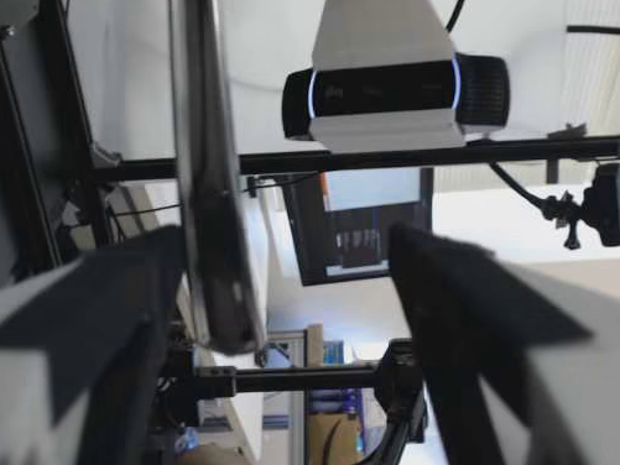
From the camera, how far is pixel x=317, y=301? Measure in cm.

312 cm

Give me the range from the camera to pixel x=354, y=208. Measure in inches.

76 in

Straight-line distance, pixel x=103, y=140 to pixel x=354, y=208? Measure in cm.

97 cm

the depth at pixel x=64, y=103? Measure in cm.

89 cm

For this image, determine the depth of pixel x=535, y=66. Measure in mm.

971 mm

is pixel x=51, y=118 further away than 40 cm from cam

Yes

